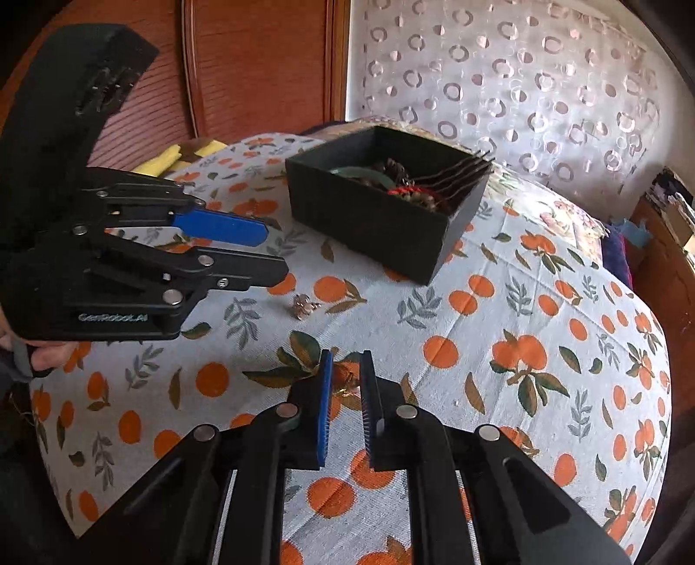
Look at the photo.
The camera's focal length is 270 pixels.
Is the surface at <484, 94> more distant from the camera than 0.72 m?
Yes
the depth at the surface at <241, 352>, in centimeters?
About 14.3 cm
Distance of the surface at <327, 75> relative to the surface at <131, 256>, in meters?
About 1.375 m
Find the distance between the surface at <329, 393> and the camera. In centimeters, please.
About 9.5 cm
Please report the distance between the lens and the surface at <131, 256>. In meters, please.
About 0.077 m
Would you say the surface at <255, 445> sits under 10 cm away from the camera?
Yes
